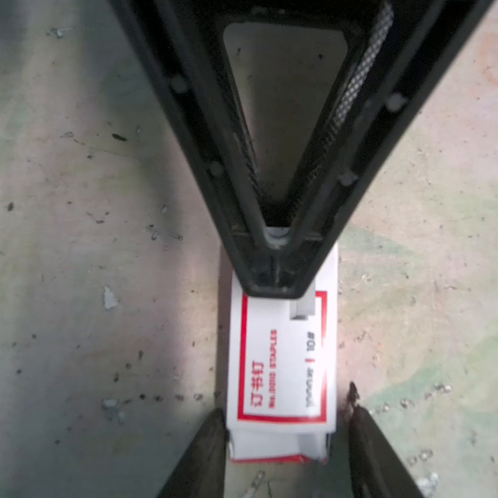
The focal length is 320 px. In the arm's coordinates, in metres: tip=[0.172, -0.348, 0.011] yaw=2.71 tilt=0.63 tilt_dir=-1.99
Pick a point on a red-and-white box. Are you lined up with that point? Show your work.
Red-and-white box: pixel (281, 398)
Spot straight below the gripper: (284, 423)
Error right in the image ≈ -0.001 m
Error up in the image ≈ 0.009 m
Image right, in the arm's axes = (cos(yaw), sin(yaw)) = (cos(2.71), sin(2.71)) = (-0.908, 0.418)
Image up, in the arm's axes = (-sin(yaw), cos(yaw)) = (-0.418, -0.908)
Move = error right · image right + error up · image up = -0.001 · (-0.908, 0.418) + 0.009 · (-0.418, -0.908) = (-0.003, -0.009) m
Target = tip + move = (0.172, -0.348) + (-0.003, -0.009) = (0.169, -0.357) m
Distance to move = √((-0.003)² + (-0.009)²) = 0.009 m
Lined up (within 0.02 m)? 0.009 < 0.02, so yes
